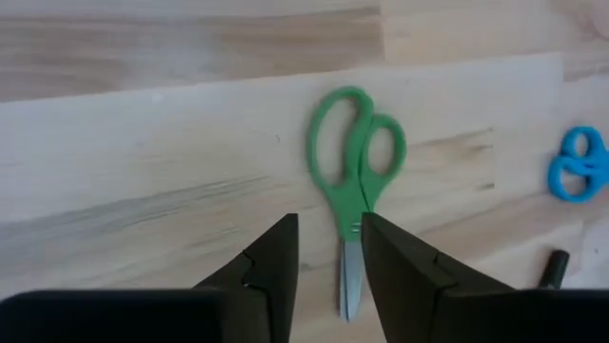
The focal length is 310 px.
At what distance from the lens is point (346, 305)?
171 millimetres

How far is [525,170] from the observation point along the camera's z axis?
21.3 centimetres

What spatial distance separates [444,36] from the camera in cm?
17.5

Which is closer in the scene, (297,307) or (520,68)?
(297,307)

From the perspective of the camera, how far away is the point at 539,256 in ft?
0.75

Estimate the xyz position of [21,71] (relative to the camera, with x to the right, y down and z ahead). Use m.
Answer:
(-0.102, -0.037, 0.110)

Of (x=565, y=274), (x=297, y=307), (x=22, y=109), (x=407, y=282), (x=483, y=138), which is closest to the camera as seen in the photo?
(x=407, y=282)

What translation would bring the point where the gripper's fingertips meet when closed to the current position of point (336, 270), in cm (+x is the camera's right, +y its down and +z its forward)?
(0.6, 3.3, 5.7)

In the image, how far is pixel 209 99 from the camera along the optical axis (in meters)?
0.13

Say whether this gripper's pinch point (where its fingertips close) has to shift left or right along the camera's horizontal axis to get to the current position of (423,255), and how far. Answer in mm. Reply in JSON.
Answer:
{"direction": "right", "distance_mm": 18}

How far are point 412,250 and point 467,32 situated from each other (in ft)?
0.53

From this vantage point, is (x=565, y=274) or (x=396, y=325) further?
(x=565, y=274)

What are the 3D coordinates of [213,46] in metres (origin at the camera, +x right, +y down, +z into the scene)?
(-0.040, -0.055, 0.132)

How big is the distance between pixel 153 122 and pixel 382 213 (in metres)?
0.12

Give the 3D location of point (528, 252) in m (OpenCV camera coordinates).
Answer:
(0.164, 0.058, 0.225)

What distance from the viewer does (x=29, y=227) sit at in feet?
0.38

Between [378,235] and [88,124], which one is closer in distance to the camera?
[378,235]

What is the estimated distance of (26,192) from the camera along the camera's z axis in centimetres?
11.4

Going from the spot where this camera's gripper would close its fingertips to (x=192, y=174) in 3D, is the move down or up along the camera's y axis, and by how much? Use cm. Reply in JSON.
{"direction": "up", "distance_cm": 1.9}

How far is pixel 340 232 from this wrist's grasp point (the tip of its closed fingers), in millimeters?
55

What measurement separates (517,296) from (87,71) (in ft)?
0.48

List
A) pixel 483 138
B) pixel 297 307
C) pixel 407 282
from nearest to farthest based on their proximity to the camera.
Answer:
pixel 407 282 < pixel 297 307 < pixel 483 138

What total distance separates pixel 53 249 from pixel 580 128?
0.33 metres

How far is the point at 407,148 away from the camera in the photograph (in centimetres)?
17.4

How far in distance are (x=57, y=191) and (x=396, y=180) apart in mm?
158

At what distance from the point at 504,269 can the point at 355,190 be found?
14.2 cm

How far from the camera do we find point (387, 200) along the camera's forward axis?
0.570 ft
